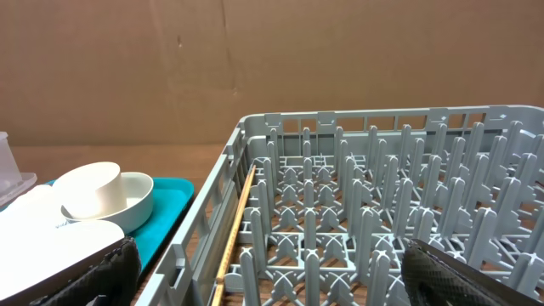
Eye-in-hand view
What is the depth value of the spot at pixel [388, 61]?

54.2 centimetres

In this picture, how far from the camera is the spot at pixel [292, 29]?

53.5 centimetres

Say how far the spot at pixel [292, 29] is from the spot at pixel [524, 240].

47.4 centimetres

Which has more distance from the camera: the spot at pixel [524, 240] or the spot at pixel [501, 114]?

the spot at pixel [501, 114]

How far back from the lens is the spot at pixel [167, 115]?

63.8 centimetres

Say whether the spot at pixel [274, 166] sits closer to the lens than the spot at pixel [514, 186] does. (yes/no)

no

